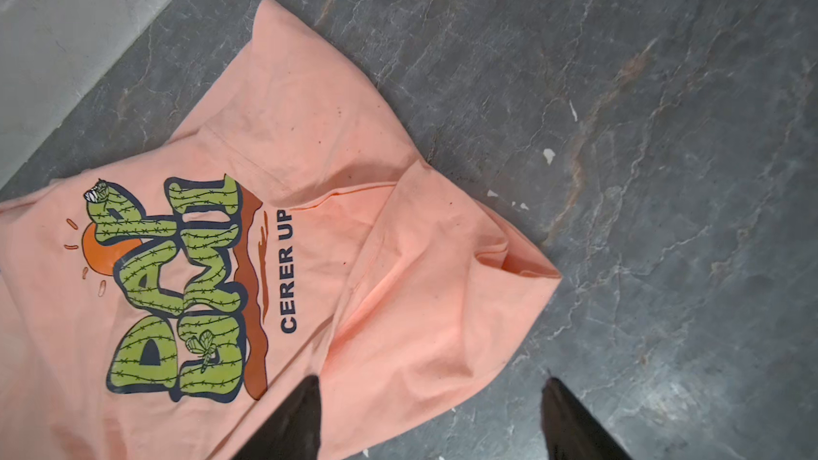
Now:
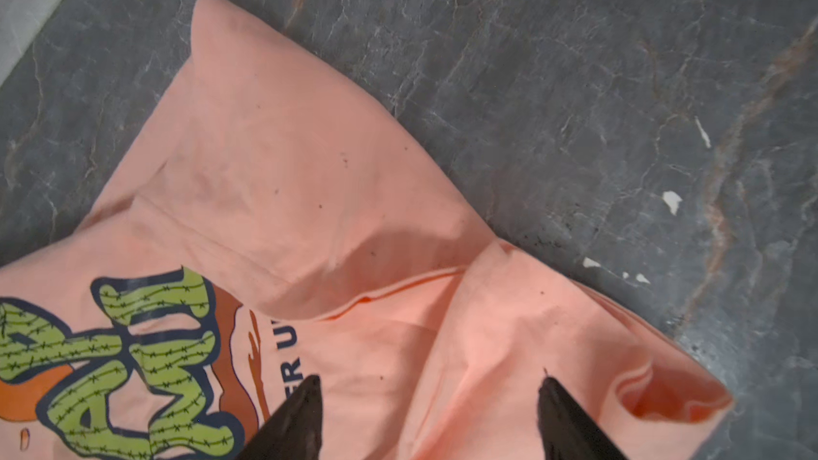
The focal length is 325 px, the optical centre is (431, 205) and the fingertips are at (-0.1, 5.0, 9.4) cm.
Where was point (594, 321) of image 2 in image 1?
[479, 222]
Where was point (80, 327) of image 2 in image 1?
[152, 212]
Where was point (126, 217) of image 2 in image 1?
[194, 137]
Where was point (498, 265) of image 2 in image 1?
[421, 178]
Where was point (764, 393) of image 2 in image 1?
[595, 290]
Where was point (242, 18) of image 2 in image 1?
[287, 17]
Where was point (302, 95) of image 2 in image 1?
[318, 68]
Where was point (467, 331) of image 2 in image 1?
[400, 226]
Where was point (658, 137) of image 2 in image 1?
[545, 112]
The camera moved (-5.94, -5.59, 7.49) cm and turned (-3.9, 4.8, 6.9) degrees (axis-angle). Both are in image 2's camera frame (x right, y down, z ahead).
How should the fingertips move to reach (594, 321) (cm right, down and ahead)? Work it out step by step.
Same point in image 1: (479, 222)
Lens distortion: small
With the camera's turn undone = (479, 222) rotated by (3.9, -4.8, -6.9) degrees = (452, 196)
Parallax in x = 452 - 594 = -142 px
Pixels from centre = 452 - 431 = 21 px
Depth = (focal length × move right - pixels from centre × move ahead) / parallax = (325 × (-5.94) - 21 × 7.49) / (-142) = (-1930.5 - 157.29) / (-142) = -2087.79 / (-142) = 14.7 cm
Right of the camera ≈ 7.4 cm
Down from the camera ≈ 4.9 cm
From the fingertips = (right, down, depth) - fingertips = (7.4, 4.9, 14.7) - (-0.1, 5.0, 9.4) = (7.5, -0.1, 5.3) cm
Is that point where the fingertips would close? no
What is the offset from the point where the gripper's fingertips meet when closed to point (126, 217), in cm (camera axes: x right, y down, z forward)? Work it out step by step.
Same point in image 1: (194, 137)
Lens distortion: small, but non-square pixels can throw off triangulation
Estimated depth ≈ 20.9 cm
Right of the camera = (x - centre x) × depth / focal length = (126 - 431) × 20.9 / 325 = -19.6 cm
Down from the camera = (y - centre y) × depth / focal length = (217 - 205) × 20.9 / 325 = 0.8 cm
From the fingertips = (right, down, depth) - fingertips = (-19.6, 0.8, 20.9) - (-0.1, 5.0, 9.4) = (-19.5, -4.2, 11.5) cm
Is that point where the fingertips would close? no
